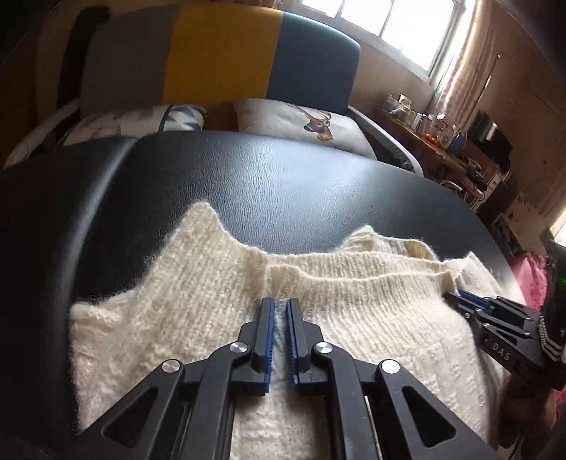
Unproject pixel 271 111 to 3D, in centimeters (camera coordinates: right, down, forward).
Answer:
(-2.9, -44.3, 61.3)

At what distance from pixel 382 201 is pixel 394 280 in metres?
0.207

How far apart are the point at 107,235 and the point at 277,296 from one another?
0.160 metres

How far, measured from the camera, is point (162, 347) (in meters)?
0.093

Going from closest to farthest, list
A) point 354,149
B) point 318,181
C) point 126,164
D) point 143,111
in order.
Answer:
point 126,164, point 318,181, point 143,111, point 354,149

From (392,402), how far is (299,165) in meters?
0.307

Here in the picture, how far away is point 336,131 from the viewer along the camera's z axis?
66.6 centimetres

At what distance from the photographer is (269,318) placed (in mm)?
103

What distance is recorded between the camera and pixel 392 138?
67.0 centimetres

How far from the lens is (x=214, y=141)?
28.6 centimetres

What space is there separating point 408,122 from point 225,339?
1.449 meters

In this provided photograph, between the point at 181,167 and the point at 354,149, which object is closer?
the point at 181,167

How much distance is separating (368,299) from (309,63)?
36.24 inches

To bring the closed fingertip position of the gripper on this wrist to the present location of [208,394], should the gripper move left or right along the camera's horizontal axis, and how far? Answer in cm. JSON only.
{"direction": "left", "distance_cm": 2.2}

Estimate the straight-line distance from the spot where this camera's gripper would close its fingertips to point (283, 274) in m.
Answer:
0.019

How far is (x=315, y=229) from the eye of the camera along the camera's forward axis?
0.226 m

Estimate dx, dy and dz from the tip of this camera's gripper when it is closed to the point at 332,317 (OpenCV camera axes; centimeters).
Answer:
(3.4, 1.0, 0.0)

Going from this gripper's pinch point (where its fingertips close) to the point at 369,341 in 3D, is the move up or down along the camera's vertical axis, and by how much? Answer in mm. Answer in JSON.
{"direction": "down", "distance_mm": 24}

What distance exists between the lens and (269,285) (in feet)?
0.434

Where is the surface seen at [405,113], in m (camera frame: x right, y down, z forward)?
(0.761, -0.812, 0.977)

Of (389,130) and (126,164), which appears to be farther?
(389,130)

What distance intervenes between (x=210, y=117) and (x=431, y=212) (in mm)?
784

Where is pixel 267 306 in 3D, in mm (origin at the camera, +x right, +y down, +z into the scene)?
(-7, 32, 114)

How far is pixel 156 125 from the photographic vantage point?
1.520 ft

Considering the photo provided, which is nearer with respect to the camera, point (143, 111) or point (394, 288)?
point (394, 288)

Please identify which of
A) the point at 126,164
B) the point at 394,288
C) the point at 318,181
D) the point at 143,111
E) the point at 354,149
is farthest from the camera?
the point at 354,149

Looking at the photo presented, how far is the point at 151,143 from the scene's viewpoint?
0.249 m
